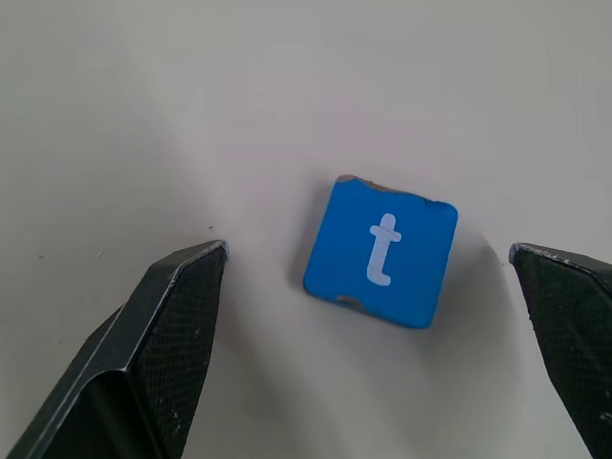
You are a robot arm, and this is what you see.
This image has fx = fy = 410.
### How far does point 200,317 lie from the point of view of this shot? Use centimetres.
About 8.2 centimetres from the camera.

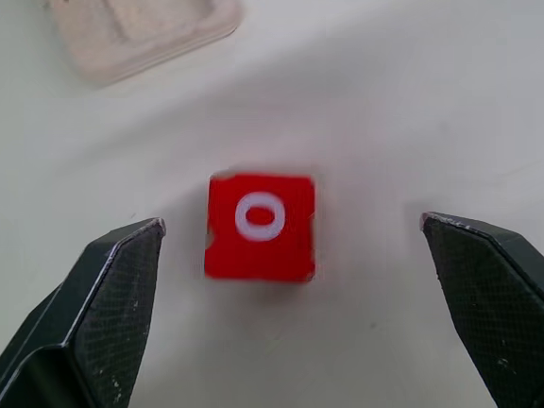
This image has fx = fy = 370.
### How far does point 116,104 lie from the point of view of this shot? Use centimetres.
About 12.4 centimetres from the camera.

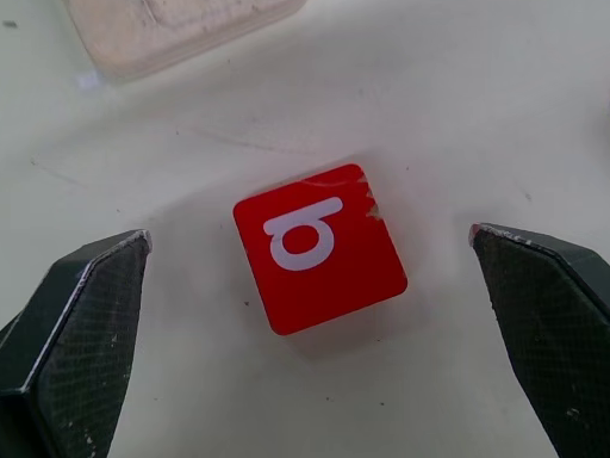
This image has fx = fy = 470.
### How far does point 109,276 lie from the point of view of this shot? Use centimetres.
About 7.7 centimetres from the camera.

